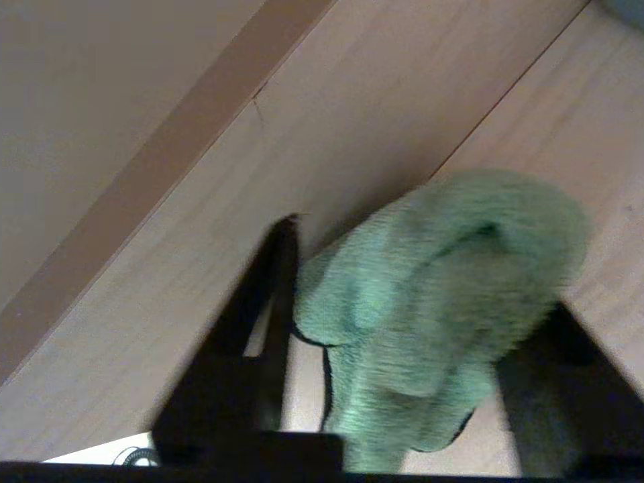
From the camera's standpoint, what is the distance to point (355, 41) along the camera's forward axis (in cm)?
12.6

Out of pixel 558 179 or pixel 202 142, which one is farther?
pixel 558 179

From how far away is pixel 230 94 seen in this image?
0.115m

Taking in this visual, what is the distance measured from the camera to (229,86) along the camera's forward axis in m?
0.115

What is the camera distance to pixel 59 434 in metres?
0.156

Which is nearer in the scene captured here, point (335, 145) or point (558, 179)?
point (335, 145)

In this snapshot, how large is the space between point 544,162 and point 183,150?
7.36 inches

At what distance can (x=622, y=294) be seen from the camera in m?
0.198

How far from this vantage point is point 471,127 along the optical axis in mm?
234

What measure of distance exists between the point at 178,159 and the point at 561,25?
0.705ft

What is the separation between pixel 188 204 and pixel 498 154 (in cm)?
17.5

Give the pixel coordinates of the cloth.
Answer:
[439,282]

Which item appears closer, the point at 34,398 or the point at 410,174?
the point at 34,398

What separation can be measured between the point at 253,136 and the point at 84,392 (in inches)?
4.15

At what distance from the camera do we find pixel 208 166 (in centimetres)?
11.9

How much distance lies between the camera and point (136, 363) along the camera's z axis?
16.4 centimetres

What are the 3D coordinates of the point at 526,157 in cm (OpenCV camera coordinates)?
(10.9, -4.4, 22.6)

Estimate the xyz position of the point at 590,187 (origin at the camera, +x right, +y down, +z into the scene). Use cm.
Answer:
(13.6, -2.7, 21.2)
